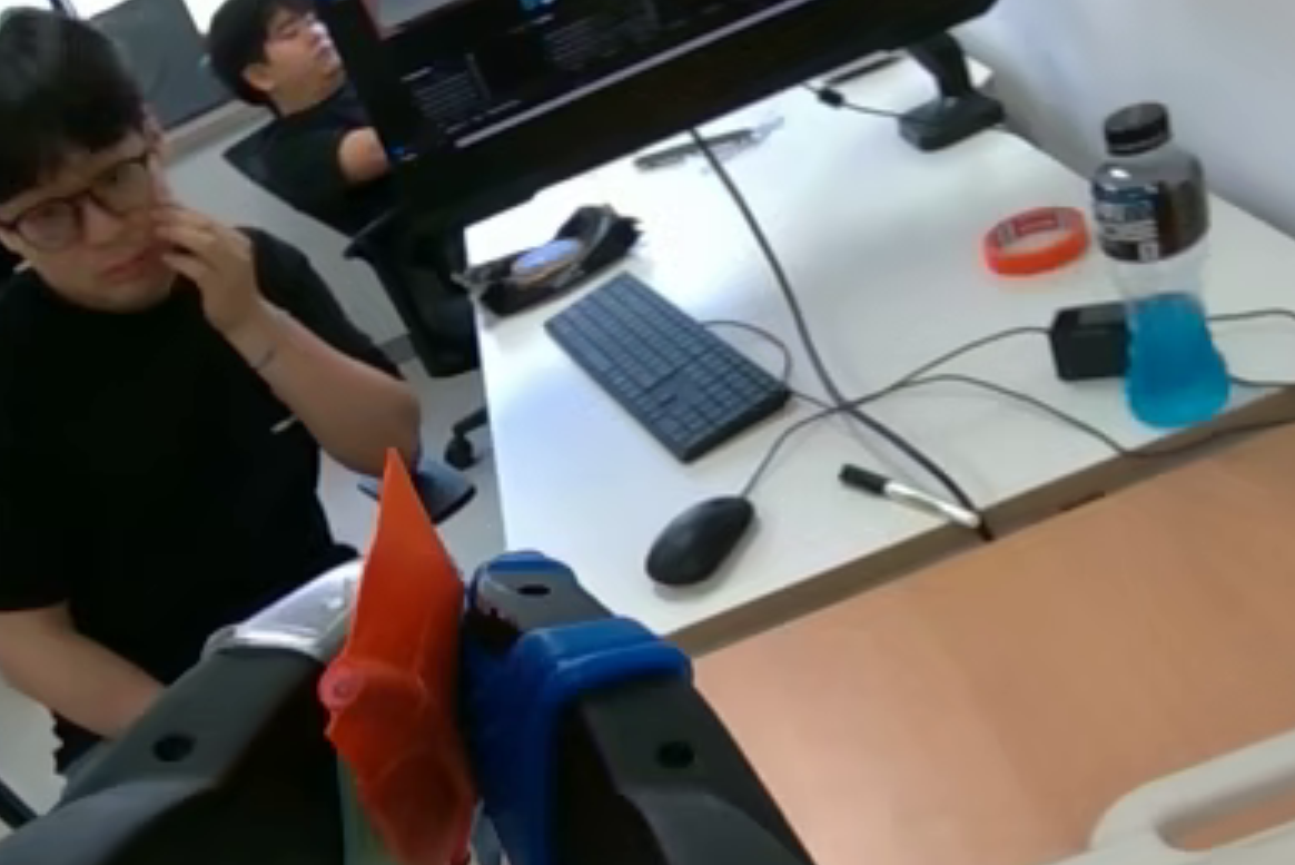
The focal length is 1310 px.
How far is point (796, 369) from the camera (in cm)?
117.0
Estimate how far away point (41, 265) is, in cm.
114.2
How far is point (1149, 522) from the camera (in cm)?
86.0
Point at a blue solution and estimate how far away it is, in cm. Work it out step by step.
Position in the image: (1176, 365)
Endpoints: (1178, 295), (1178, 425)
Size in pixels = 425 - 295 = 130 px
Real size ≈ 9.1 cm
Depth = focal length * real size / size in pixels = 1310 * 9.1 / 130 = 91.7 cm
